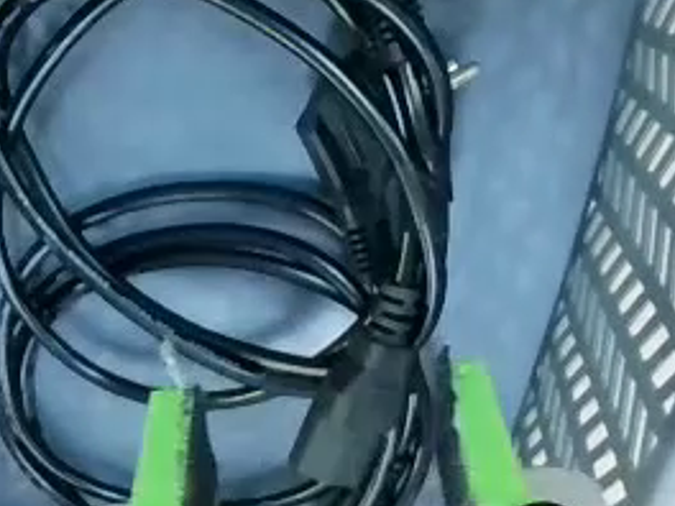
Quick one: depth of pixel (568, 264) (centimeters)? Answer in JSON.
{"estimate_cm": 29.7}

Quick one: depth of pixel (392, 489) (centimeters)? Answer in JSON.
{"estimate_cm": 30.4}

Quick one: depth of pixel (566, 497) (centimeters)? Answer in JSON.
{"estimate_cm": 11.8}

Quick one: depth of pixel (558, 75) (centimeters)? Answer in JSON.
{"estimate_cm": 27.6}

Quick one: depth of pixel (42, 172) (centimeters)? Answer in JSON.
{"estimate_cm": 29.6}

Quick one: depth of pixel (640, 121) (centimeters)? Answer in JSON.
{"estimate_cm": 24.8}

